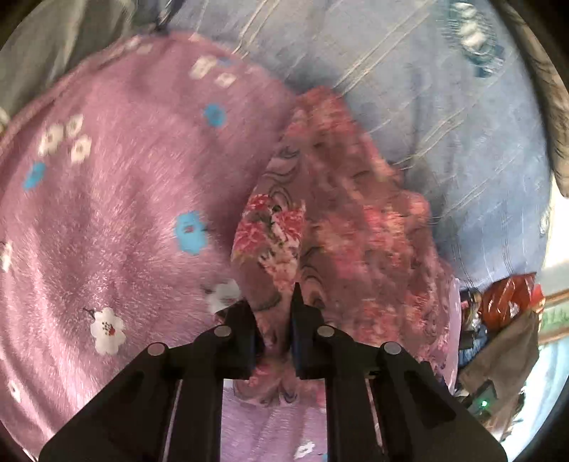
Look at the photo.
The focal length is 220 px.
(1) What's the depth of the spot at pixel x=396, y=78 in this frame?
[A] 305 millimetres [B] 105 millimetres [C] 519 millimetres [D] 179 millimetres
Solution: D
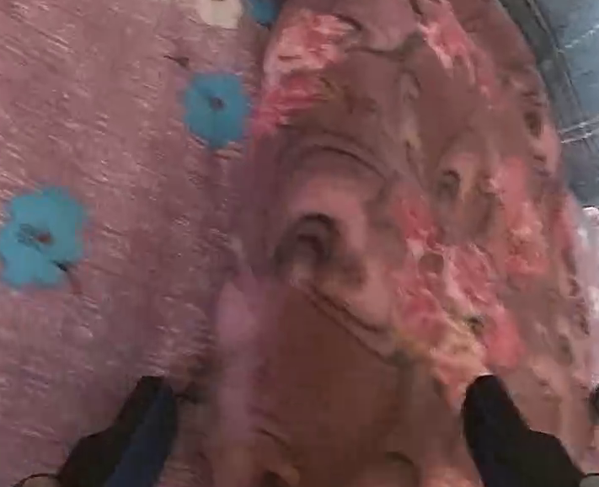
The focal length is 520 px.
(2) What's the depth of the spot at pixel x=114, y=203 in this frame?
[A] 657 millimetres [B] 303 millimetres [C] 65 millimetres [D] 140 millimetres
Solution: D
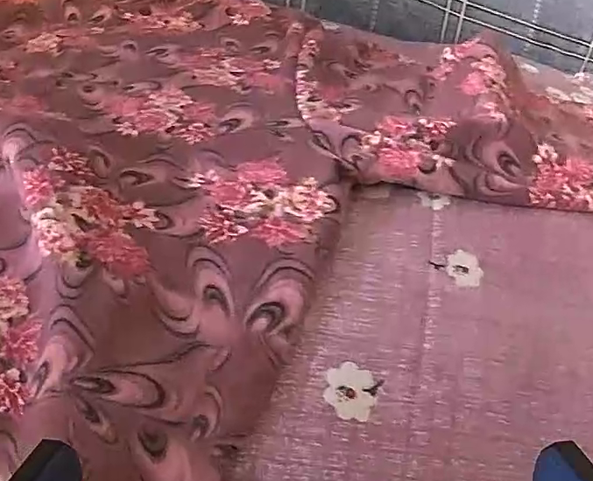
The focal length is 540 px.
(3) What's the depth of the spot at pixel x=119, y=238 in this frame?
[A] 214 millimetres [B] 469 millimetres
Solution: A
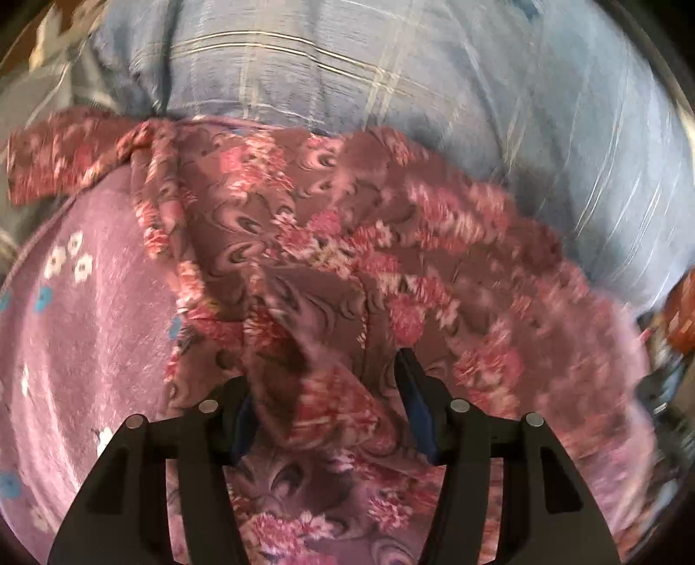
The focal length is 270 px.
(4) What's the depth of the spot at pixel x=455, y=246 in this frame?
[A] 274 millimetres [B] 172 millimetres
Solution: B
